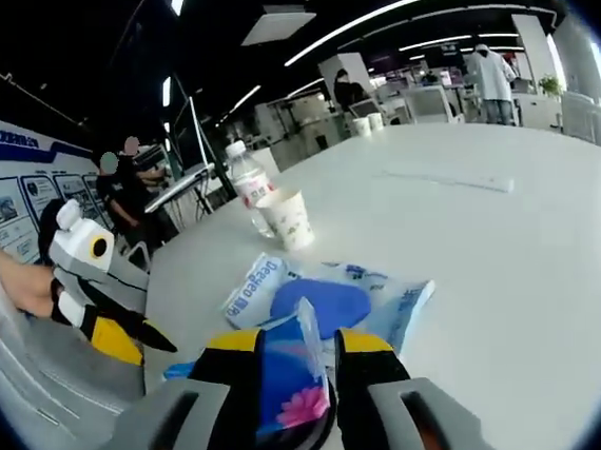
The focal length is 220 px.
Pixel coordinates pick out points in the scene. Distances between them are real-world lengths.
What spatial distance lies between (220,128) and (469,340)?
549.7 cm

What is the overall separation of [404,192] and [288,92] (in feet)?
18.149

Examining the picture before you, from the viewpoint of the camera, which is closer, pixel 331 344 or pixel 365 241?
pixel 331 344

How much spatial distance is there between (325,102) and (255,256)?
561.7 centimetres

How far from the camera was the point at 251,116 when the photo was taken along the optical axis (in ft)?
15.827

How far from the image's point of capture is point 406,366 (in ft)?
0.430

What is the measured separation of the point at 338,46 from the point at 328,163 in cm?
548.8

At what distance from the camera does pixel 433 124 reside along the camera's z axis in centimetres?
76.7

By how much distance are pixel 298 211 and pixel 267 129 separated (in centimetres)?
533.5

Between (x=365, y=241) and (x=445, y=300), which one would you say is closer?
(x=445, y=300)

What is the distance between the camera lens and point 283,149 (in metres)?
4.964

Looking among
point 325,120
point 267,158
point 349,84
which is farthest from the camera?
point 325,120

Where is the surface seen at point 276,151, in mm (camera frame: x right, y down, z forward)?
(-542, -1712, 4941)

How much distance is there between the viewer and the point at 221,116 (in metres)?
4.572

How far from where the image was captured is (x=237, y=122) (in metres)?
4.765

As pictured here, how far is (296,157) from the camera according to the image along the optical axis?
487.8cm

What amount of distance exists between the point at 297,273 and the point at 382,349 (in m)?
0.189

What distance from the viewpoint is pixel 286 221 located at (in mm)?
306

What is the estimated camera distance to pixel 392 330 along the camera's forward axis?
0.492ft

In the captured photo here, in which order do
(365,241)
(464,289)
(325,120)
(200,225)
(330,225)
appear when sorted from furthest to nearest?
(325,120)
(200,225)
(330,225)
(365,241)
(464,289)

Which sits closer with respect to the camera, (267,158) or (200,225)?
(200,225)

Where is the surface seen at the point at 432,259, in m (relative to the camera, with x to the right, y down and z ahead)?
(0.146, 0.037, 0.213)

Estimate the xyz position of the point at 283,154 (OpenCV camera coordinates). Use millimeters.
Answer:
(-394, -1624, 4927)
